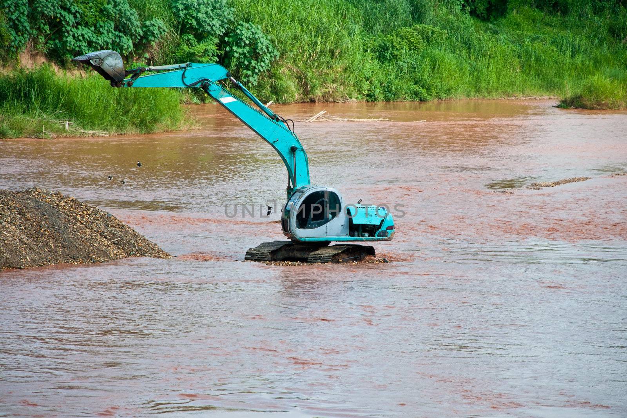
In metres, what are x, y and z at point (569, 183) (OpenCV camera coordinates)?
(5.52, -0.55, 31.06)

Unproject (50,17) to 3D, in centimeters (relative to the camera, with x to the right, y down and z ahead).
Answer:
(-924, -674, 5072)

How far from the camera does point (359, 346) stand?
38.2 ft

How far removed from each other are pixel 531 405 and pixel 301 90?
2274 inches

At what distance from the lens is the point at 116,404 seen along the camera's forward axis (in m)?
9.05

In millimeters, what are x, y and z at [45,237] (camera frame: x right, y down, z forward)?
(-3166, 338, 17047)

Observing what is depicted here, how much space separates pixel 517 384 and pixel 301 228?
8091mm

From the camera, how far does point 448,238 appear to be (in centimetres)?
2184

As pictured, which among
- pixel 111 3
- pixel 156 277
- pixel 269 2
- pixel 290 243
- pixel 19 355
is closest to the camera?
pixel 19 355

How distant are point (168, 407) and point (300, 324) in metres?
3.76

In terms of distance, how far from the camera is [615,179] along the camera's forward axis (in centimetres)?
3180

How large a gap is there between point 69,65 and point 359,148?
16.0 metres

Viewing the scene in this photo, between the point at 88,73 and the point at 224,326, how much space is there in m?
38.7

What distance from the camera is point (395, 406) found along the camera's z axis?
369 inches

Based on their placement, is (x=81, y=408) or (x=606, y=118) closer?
(x=81, y=408)

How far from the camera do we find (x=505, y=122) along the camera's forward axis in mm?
55125

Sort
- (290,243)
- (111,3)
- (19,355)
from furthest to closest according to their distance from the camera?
(111,3) > (290,243) > (19,355)

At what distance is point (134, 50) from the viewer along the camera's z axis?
57281 millimetres

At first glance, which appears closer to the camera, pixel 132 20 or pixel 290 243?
pixel 290 243

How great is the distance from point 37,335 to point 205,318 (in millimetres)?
1796

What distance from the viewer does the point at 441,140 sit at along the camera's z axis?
45.1 m

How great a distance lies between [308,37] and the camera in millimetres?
66437

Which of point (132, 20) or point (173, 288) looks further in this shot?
point (132, 20)
